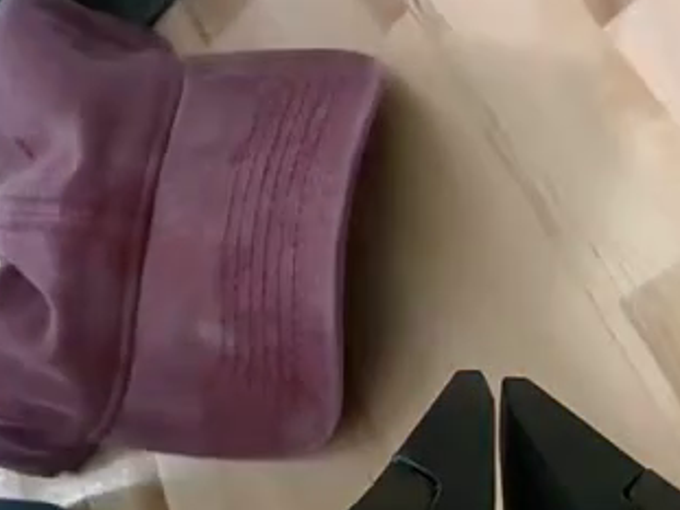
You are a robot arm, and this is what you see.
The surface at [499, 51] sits 8.8 inches from the camera.
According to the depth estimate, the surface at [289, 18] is 11.4 inches from the camera.
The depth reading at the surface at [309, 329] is 7.9 inches.
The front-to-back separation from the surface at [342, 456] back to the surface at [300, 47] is 2.1 inches.
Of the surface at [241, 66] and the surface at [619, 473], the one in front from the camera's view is the surface at [619, 473].
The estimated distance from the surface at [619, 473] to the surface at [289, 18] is 10.0 inches.
